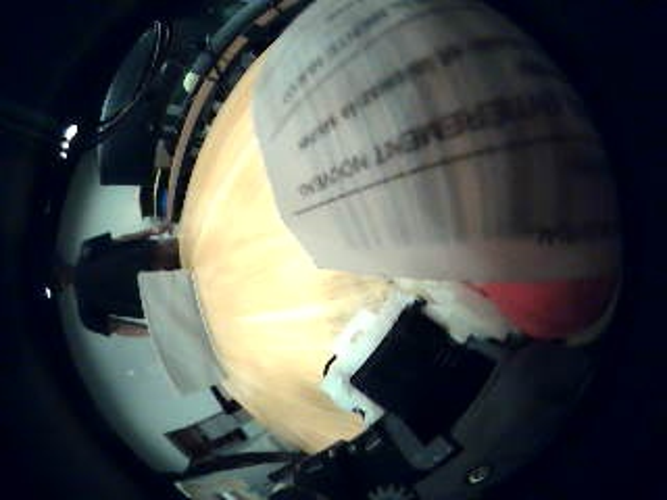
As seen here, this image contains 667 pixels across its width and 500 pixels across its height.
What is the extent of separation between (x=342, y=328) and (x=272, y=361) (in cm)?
11.6

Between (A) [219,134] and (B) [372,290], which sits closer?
(B) [372,290]

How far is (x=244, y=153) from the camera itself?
0.14 m

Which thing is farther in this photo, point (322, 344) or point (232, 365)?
point (232, 365)

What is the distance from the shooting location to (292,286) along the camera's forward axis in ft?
0.34

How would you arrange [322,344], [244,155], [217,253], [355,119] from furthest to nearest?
[217,253] → [244,155] → [322,344] → [355,119]

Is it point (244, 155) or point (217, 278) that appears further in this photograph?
point (217, 278)

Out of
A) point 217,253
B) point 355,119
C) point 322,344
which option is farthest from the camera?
point 217,253

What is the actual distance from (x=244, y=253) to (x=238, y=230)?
0.086 ft

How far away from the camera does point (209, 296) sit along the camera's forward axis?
250 mm

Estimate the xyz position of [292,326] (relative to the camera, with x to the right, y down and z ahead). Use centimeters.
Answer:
(-2.9, 6.0, 10.8)

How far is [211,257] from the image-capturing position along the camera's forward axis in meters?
0.21

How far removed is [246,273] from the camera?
14.0 centimetres

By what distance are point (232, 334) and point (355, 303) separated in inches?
9.11

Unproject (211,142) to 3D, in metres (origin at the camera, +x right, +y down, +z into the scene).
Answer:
(-0.239, -0.205, 0.222)

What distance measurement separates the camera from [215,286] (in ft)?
0.70

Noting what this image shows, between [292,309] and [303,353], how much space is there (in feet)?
0.12

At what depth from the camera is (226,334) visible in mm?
220

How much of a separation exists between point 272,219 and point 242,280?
0.269ft

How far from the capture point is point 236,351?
0.660 feet

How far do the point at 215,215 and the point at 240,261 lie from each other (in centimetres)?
10.1

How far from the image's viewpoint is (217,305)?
221mm

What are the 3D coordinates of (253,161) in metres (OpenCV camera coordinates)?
(-0.073, -0.078, 0.125)
